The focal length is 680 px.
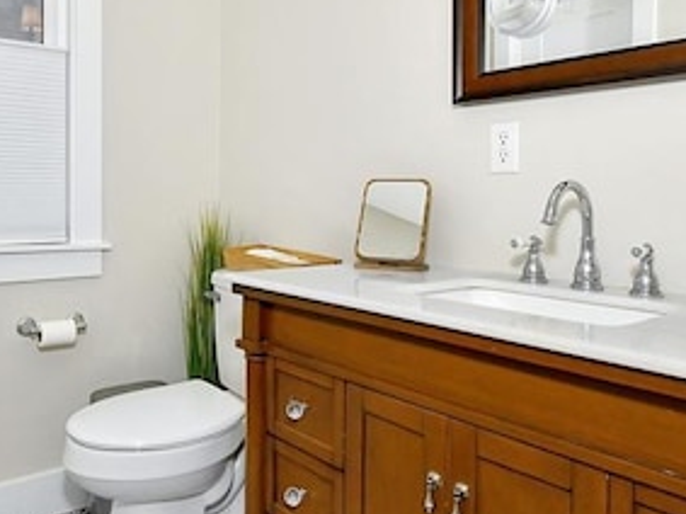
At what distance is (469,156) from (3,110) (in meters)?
1.38

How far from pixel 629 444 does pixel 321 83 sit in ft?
4.65

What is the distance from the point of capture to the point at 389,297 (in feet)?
3.99

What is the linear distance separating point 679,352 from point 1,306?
5.98 ft

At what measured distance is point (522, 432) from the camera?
0.98 m

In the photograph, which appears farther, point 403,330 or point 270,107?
point 270,107

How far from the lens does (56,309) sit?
2101mm

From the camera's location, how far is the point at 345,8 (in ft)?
6.27

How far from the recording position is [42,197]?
206cm

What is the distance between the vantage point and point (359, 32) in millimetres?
1876

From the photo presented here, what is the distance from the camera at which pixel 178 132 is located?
7.68ft

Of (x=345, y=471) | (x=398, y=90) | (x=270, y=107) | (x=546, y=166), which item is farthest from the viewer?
(x=270, y=107)

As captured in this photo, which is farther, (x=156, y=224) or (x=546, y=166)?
(x=156, y=224)

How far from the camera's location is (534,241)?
146 centimetres

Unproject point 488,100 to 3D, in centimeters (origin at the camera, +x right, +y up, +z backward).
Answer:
(32, 36, -158)

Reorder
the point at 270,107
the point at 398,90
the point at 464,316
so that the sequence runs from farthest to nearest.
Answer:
the point at 270,107
the point at 398,90
the point at 464,316

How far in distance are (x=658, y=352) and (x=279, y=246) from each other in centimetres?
149

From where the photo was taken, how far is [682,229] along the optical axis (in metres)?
1.33

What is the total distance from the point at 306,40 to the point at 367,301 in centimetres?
117

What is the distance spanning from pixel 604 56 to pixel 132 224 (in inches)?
60.6

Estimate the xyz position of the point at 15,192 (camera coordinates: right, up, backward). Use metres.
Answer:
(-1.02, 0.20, -2.00)

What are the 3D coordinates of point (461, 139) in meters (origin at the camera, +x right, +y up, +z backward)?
(0.27, 0.29, -1.65)
